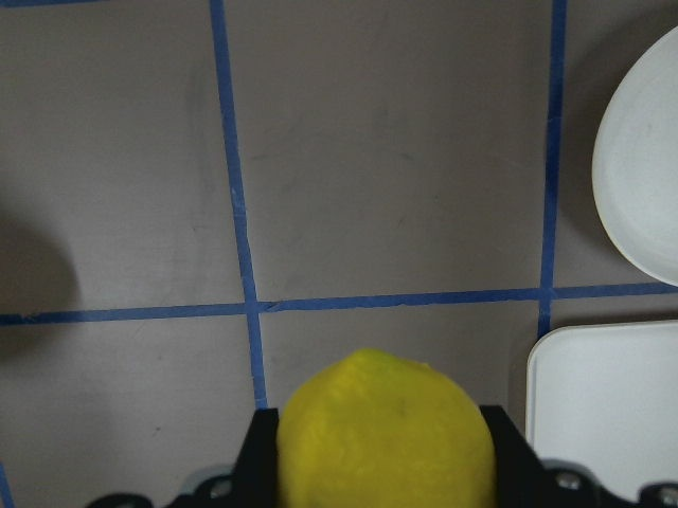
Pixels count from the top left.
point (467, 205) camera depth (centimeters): 37.5
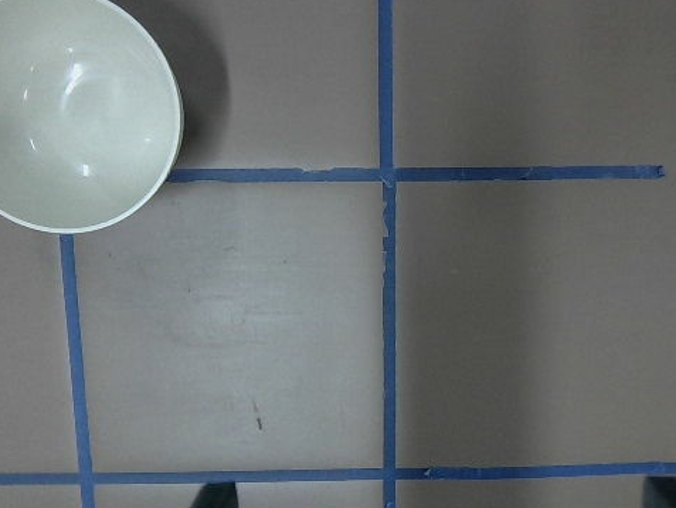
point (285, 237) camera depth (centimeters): 49.6
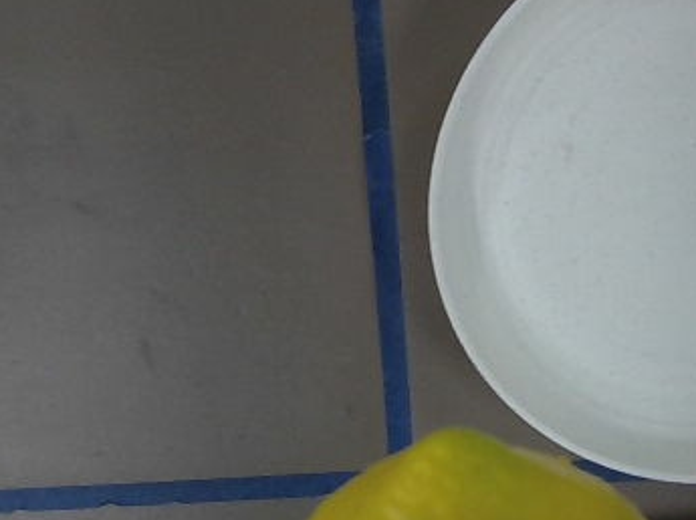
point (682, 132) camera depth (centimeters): 32.4
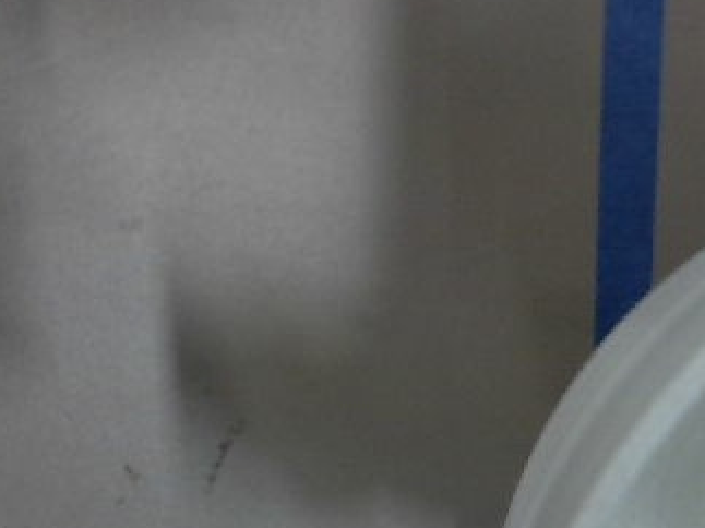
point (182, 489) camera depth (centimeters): 18.3
